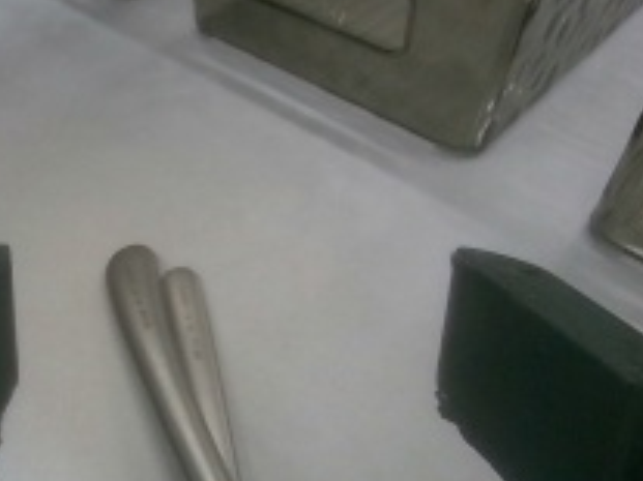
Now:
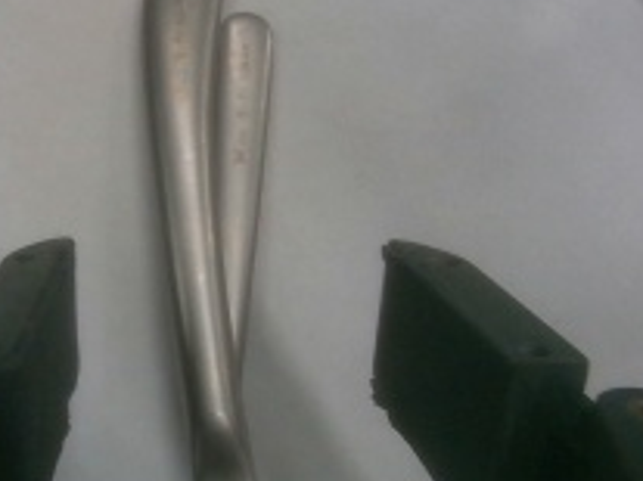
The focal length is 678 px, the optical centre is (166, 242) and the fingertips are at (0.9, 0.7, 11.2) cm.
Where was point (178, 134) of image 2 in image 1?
[149, 349]
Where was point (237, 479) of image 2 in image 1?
out of view
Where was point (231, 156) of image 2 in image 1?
[191, 355]
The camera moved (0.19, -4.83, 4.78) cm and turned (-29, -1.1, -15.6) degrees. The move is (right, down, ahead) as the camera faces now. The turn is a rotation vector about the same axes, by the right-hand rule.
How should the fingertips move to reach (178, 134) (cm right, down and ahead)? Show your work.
In image 1: (149, 349)
Lens distortion: small
Corrected for the turn = (149, 349) rotated by (29, 1.1, 15.6) degrees = (181, -8)
Disparity in y = -8 - 134 = -142 px
Pixels from centre = -8 - 242 = -250 px
Depth = (focal length × move down - pixels from centre × move ahead) / disparity = (678 × (-4.83) - (-250) × 4.78) / (-142) = (-3274.74 - (-1195)) / (-142) = -2079.74 / (-142) = 14.6 cm
Right of the camera = (x - centre x) × depth / focal length = (178 - 166) × 14.6 / 678 = 0.3 cm
Down from the camera = (y - centre y) × depth / focal length = (134 - 242) × 14.6 / 678 = -2.3 cm
Offset = (right, down, depth) - fingertips = (0.3, -2.3, 14.6) - (0.9, 0.7, 11.2) = (-0.6, -3.0, 3.4) cm
Between the fingers? no
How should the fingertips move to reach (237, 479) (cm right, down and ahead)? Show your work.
In image 1: out of view, so can't triangulate
Depth ≈ 13.0 cm
Right of the camera = (x - centre x) × depth / focal length = (237 - 166) × 13.0 / 678 = 1.4 cm
Down from the camera = (y - centre y) × depth / focal length = (479 - 242) × 13.0 / 678 = 4.5 cm
Offset = (right, down, depth) - fingertips = (1.4, 4.5, 13.0) - (0.9, 0.7, 11.2) = (0.5, 3.8, 1.8) cm
Between the fingers? no
